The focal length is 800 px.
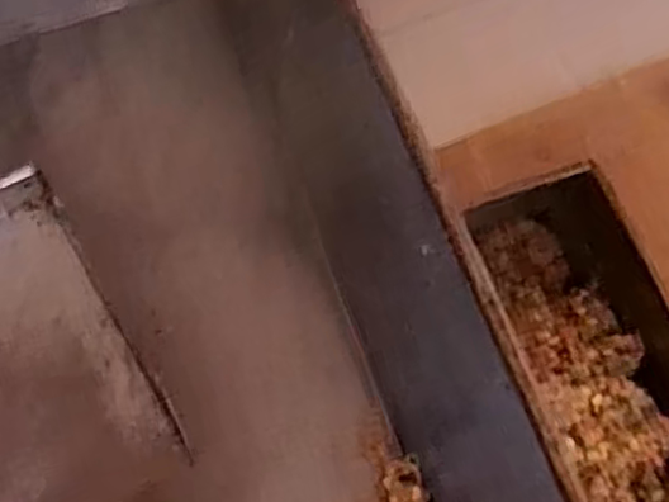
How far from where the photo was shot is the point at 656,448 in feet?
2.378

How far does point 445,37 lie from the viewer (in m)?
1.949

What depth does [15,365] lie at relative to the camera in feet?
1.993

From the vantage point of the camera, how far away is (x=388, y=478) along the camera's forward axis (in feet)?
1.978

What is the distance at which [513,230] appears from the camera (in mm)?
838

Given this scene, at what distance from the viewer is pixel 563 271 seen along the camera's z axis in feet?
2.730

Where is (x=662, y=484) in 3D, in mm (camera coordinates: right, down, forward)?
(267, 200, 723)

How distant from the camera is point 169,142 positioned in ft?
2.405

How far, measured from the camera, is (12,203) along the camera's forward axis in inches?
24.84

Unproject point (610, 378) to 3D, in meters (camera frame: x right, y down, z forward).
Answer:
(0.227, 0.113, 0.736)

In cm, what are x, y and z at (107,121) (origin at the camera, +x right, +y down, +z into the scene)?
(-21.1, -11.9, 72.9)

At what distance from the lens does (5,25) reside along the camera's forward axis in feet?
2.203
